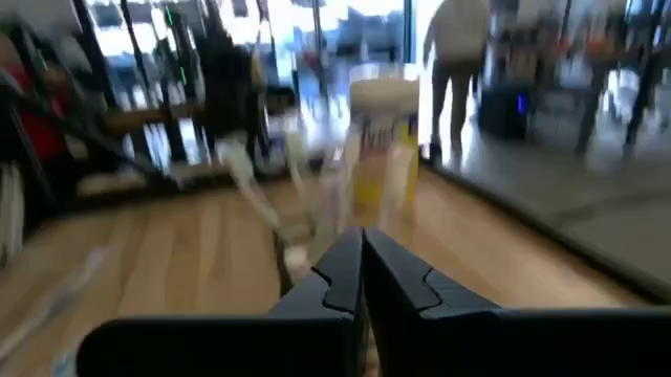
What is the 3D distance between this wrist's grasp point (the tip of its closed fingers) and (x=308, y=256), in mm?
198

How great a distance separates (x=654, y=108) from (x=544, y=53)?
981 millimetres

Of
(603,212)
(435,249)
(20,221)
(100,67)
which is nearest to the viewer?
(435,249)

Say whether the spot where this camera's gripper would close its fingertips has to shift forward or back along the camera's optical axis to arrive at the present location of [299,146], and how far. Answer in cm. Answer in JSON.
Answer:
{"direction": "forward", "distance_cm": 21.1}

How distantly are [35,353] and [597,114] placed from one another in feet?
11.741

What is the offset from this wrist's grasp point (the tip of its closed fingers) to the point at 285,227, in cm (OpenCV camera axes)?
(-5.8, 2.4, 23.2)

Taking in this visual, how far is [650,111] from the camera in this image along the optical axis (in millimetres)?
2842

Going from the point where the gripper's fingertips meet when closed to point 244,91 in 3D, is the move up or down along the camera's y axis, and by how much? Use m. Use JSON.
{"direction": "up", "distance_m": 0.153}

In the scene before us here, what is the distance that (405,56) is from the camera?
408.6cm

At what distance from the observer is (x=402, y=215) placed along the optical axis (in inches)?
21.26

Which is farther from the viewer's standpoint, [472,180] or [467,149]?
[467,149]

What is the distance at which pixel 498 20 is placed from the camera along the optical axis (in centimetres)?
358.3

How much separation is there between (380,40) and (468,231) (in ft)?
12.810

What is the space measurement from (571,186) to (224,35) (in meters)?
2.580

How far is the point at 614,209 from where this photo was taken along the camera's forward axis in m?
2.041

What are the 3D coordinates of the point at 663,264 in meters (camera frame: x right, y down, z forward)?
(1.560, 0.376, 1.602)

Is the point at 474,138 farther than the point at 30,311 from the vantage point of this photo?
Yes

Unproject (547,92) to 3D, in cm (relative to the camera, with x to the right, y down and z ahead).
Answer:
(194.5, -84.0, 307.2)

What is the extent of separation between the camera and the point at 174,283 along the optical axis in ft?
1.388

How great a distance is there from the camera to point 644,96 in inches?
109.33

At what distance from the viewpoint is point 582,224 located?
1930 mm

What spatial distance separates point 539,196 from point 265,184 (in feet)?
7.089

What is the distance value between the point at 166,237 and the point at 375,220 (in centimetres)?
32.6

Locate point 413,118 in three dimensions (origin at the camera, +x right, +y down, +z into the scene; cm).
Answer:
(11.6, -9.6, 49.5)

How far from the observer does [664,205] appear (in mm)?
2040

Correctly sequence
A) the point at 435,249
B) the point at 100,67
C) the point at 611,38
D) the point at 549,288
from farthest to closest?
1. the point at 611,38
2. the point at 100,67
3. the point at 435,249
4. the point at 549,288

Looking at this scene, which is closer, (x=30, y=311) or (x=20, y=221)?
(x=30, y=311)
